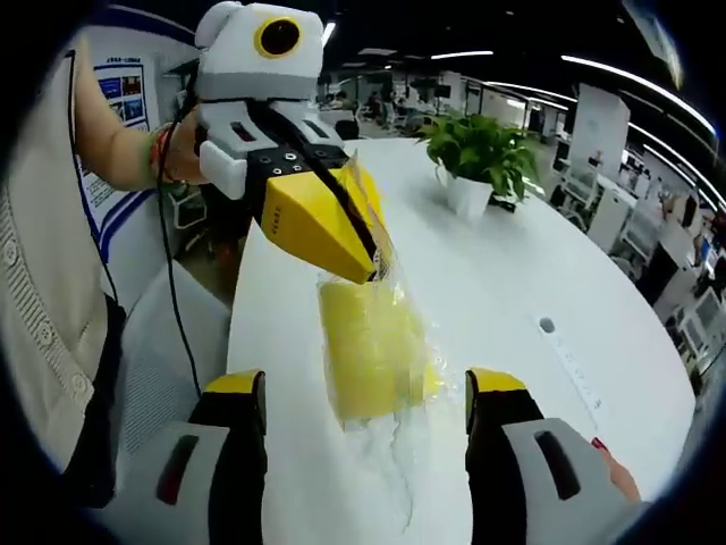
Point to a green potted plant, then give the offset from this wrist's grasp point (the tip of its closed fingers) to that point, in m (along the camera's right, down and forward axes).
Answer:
(477, 159), offset (0.270, -0.328, 0.381)

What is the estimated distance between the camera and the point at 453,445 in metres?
0.240

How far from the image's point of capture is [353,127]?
7.545 ft

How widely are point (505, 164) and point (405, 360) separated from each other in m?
0.644

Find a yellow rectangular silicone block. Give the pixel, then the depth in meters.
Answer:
[365, 346], 0.089 meters

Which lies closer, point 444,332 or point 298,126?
point 298,126

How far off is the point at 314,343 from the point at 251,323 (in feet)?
0.435

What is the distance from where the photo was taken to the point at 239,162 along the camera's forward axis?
3.18 inches

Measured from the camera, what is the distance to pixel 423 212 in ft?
2.304

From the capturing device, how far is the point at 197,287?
36.1cm

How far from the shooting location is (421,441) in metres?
0.251

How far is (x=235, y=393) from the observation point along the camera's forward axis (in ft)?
0.257

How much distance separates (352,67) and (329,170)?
6194mm

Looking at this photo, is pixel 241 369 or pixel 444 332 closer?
pixel 241 369

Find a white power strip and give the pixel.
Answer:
[567, 363]

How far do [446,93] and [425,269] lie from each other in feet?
19.184

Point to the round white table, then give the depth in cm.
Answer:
(511, 284), 46.6 cm

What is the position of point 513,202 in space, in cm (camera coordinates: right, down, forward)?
(55.3, -24.5, 74.5)

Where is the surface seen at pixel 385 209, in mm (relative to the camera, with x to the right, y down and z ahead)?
(63, -181, 719)

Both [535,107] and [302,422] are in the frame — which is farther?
[535,107]

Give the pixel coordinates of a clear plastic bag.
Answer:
(386,380)

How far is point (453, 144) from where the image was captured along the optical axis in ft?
1.848
